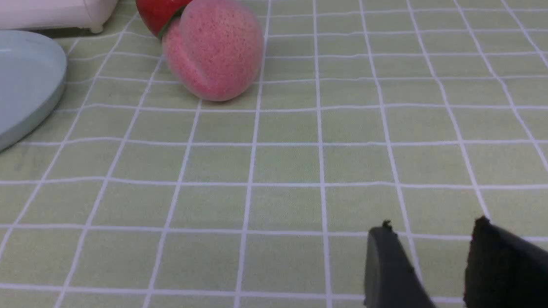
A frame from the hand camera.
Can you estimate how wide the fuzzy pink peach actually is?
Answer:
Roughly 72 mm
